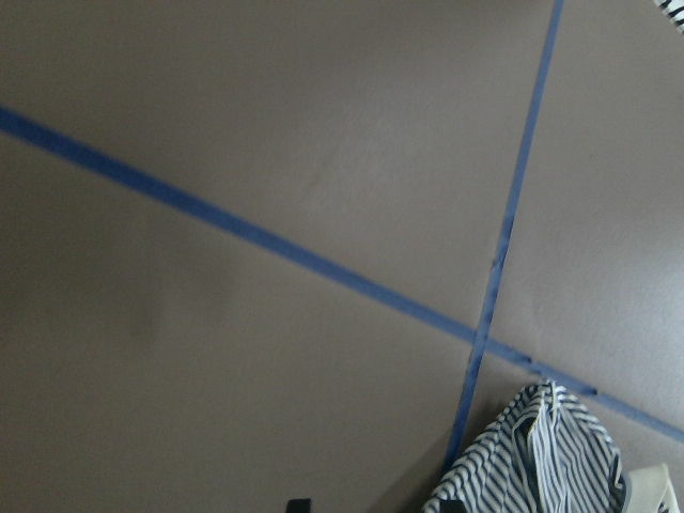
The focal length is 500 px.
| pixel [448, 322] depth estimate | 311 millimeters |
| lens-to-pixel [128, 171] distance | 226 millimeters |
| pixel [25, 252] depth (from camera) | 204 millimeters |
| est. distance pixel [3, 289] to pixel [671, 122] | 548 millimeters |
